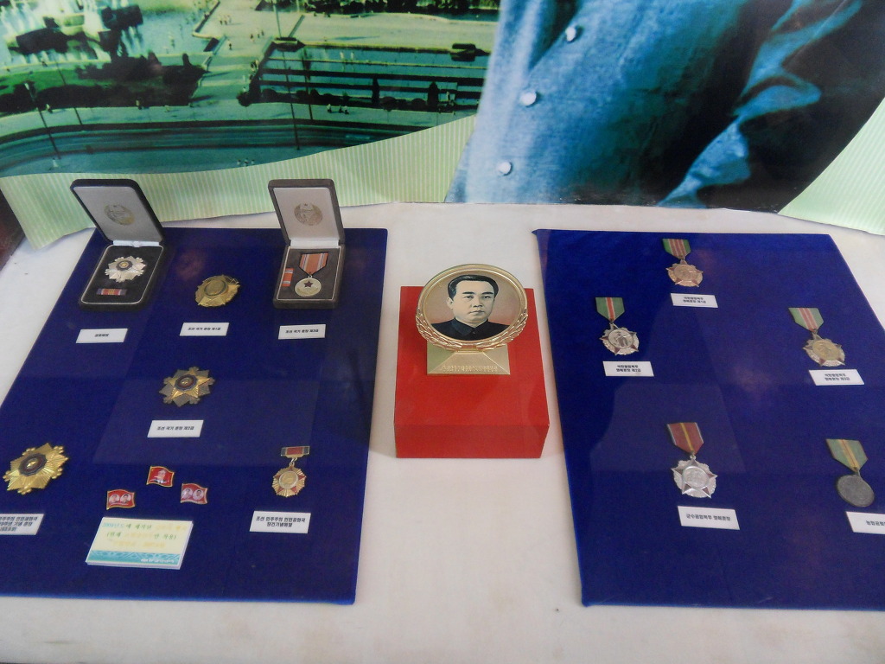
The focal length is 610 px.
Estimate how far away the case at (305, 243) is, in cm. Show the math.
Endpoints: (305, 179), (310, 308)
Actual size ≈ 16.8 cm
Size in the image = √((310 − 305)² + (308 − 179)²) = 129 px
Distance = focal length × actual size / size in the image = 610 × 16.8 / 129 = 79.4 cm
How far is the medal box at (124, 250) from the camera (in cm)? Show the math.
Endpoints: (118, 179), (118, 307)
Actual size ≈ 16.6 cm
Size in the image = 307 − 179 = 128 px
Distance = focal length × actual size / size in the image = 610 × 16.6 / 128 = 79.1 cm
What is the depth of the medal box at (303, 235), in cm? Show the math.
Endpoints: (305, 179), (311, 308)
Actual size ≈ 16.8 cm
Size in the image = √((311 − 305)² + (308 − 179)²) = 129 px
Distance = focal length × actual size / size in the image = 610 × 16.8 / 129 = 79.4 cm
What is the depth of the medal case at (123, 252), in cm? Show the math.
Endpoints: (118, 179), (118, 307)
Actual size ≈ 16.6 cm
Size in the image = 307 − 179 = 128 px
Distance = focal length × actual size / size in the image = 610 × 16.6 / 128 = 79.1 cm
